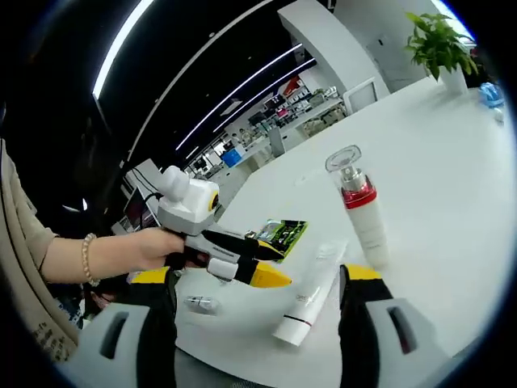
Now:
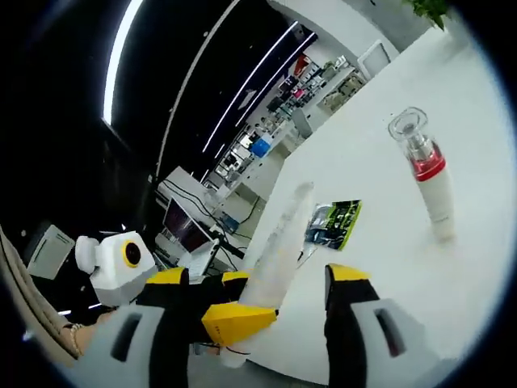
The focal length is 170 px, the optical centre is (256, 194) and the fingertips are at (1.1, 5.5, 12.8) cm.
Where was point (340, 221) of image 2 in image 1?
[284, 238]
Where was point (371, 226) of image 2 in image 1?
[312, 246]
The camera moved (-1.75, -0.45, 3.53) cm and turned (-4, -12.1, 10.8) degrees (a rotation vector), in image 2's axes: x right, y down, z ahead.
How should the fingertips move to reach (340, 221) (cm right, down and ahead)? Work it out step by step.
Same point in image 1: (284, 238)
Lens distortion: too large to triangulate
Estimated depth ≈ 32.7 cm
Right of the camera ≈ 17.9 cm
Down from the camera ≈ 5.9 cm
From the fingertips = (right, down, depth) − fingertips = (17.9, 5.9, 32.7) − (1.1, 5.5, 12.8) = (16.8, 0.4, 19.9) cm
Between the fingers? no
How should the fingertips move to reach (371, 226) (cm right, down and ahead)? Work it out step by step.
Same point in image 1: (312, 246)
Lens distortion: too large to triangulate
Estimated depth ≈ 24.5 cm
Right of the camera ≈ 20.3 cm
Down from the camera ≈ 5.8 cm
From the fingertips = (right, down, depth) − fingertips = (20.3, 5.8, 24.5) − (1.1, 5.5, 12.8) = (19.2, 0.3, 11.7) cm
Between the fingers? no
